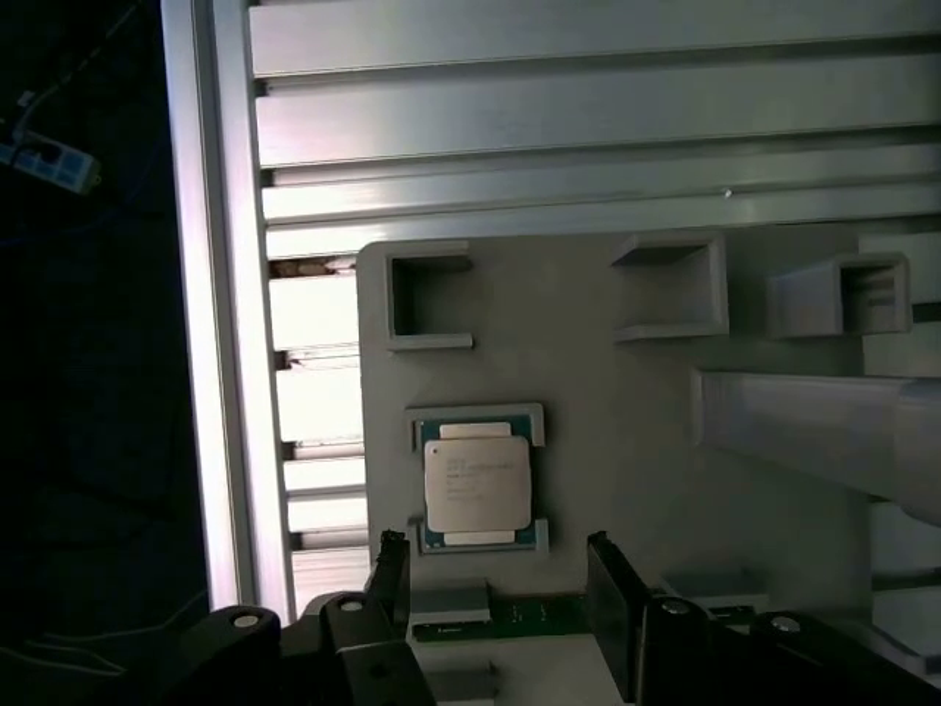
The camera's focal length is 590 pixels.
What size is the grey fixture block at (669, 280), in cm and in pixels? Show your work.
True span ≈ 3.7 cm
Edges: (667, 234), (672, 337)
Apparent span = sqrt((672 - 667)^2 + (337 - 234)^2) = 103 px
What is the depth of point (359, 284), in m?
0.250
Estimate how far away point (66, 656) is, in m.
1.083
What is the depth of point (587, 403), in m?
0.249
